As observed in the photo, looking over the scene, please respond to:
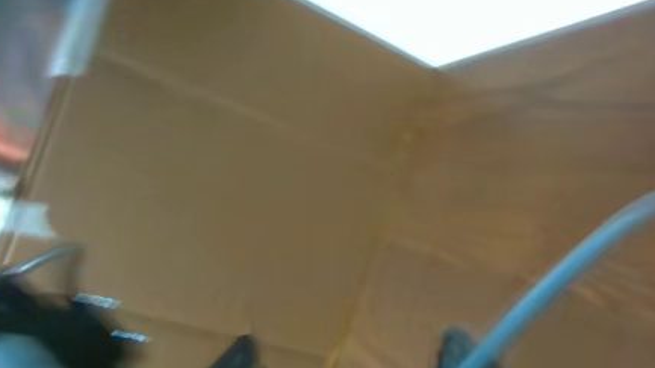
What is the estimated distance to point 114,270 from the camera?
0.781m

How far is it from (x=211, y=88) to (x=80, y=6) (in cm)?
21.8

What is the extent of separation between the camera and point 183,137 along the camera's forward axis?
0.806 metres

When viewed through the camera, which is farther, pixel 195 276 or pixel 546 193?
pixel 195 276

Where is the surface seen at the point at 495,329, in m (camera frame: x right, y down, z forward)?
(0.208, 0.180, 0.595)

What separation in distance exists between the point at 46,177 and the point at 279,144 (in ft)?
1.195

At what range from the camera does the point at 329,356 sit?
933 millimetres

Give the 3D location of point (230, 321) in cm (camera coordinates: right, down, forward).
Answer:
(-16.9, 24.2, 85.5)

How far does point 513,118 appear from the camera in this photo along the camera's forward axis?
70.4 centimetres

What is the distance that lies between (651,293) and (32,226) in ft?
2.620

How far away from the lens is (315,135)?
0.892 metres

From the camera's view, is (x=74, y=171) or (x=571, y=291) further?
(x=74, y=171)

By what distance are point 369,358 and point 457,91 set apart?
0.487m

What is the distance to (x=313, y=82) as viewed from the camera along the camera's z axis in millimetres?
884

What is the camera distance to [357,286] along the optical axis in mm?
946

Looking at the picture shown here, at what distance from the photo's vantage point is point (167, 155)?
79.8 centimetres

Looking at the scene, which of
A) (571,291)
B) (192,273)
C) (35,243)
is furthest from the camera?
(192,273)

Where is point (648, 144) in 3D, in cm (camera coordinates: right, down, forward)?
(33.0, -4.0, 49.7)

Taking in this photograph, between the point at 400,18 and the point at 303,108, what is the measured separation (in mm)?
224

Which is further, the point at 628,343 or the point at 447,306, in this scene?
the point at 447,306

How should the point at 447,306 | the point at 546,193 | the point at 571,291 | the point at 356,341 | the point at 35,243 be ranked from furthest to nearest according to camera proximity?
the point at 356,341, the point at 35,243, the point at 447,306, the point at 546,193, the point at 571,291

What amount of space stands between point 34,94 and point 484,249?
68.7 cm

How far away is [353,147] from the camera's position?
924mm
